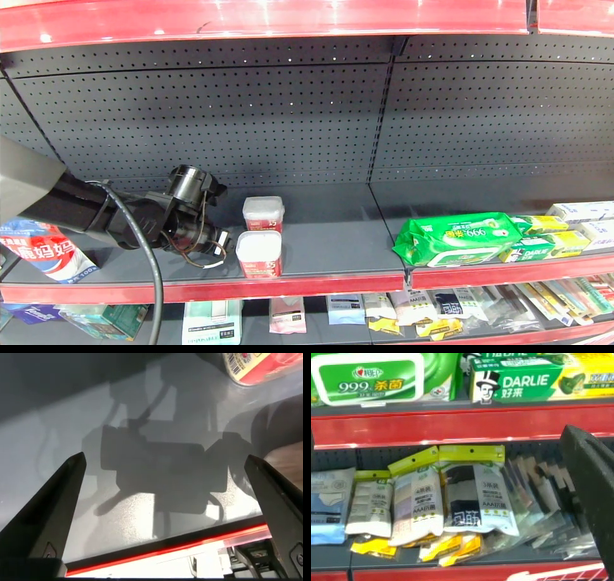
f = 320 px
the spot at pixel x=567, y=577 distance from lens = 33.6 in
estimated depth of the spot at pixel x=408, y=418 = 15.0 in
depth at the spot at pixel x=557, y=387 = 16.5 in
